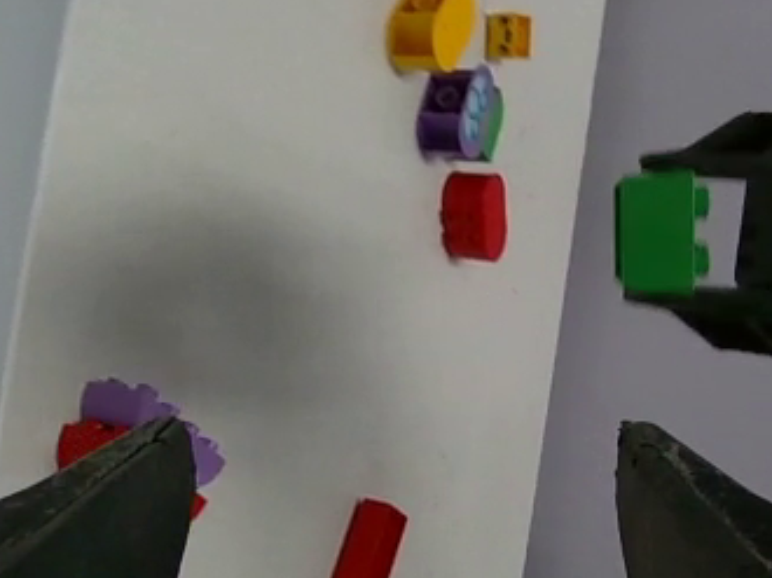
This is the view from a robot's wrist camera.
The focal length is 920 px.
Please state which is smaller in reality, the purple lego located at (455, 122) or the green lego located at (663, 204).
the green lego

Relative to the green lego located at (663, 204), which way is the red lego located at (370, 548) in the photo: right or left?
left

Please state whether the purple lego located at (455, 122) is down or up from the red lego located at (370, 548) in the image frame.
up

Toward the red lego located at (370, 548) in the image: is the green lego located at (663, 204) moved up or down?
down

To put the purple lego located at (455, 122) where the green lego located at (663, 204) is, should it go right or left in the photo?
right

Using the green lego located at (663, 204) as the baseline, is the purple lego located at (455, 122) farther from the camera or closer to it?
farther

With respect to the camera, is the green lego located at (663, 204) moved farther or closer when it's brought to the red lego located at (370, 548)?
farther

